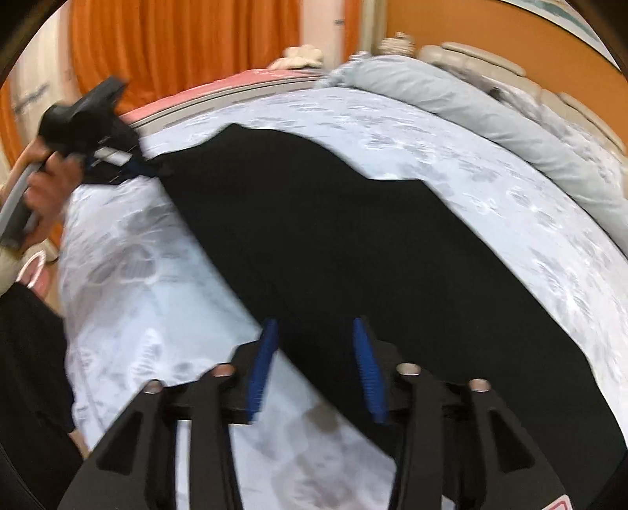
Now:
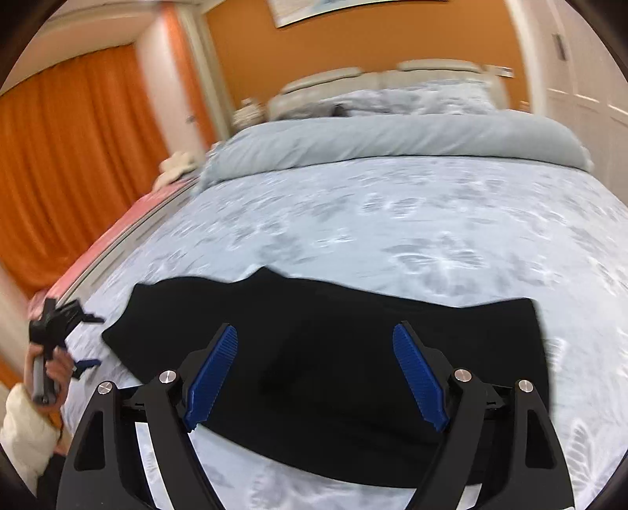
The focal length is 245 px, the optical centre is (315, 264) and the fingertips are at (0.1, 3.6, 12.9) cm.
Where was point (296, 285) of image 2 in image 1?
[452, 223]
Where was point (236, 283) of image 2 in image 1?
[376, 181]
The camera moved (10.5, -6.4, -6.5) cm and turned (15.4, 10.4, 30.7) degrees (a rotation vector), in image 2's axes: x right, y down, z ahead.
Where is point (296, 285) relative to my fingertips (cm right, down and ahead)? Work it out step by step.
Match in image 1: (452, 223)
Lens distortion: too large to triangulate
Estimated depth ≈ 32.1 cm
Right of the camera = (x − centre x) × depth ÷ focal length = (296 − 315) × 32.1 ÷ 245 = -2.5 cm
Down from the camera = (y − centre y) × depth ÷ focal length = (285 − 264) × 32.1 ÷ 245 = 2.8 cm
From the fingertips = (right, down, depth) − fingertips = (-2.5, 2.8, 32.1) − (0.1, 3.6, 12.9) = (-2.6, -0.8, 19.2) cm
Between the fingers? no
